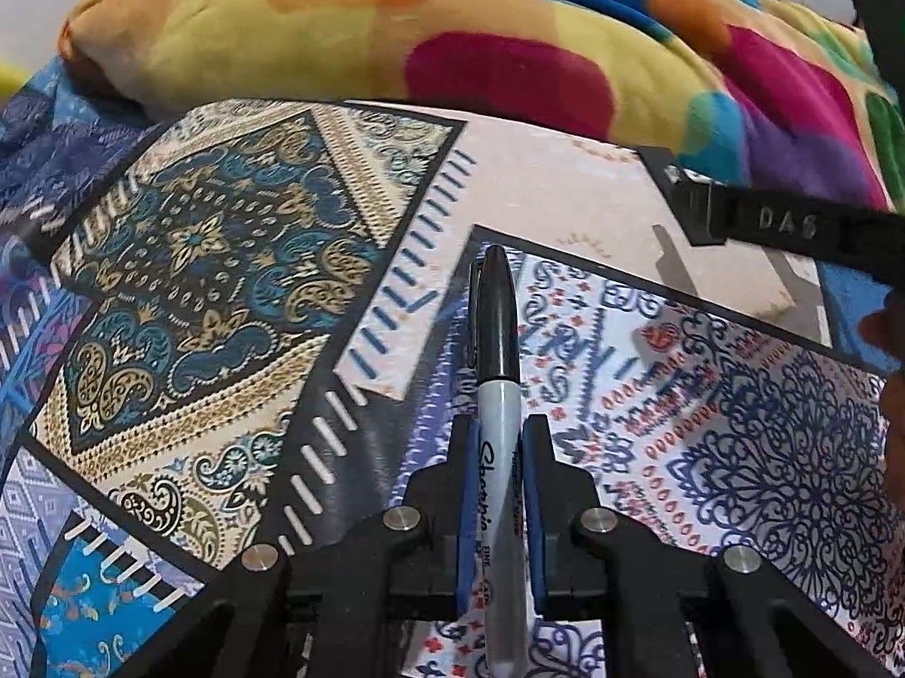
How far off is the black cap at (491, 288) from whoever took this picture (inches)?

~6 inches

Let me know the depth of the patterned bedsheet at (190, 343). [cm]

~15 centimetres

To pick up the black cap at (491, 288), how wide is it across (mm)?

~15 millimetres

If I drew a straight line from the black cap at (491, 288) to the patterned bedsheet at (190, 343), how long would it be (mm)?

~117 millimetres

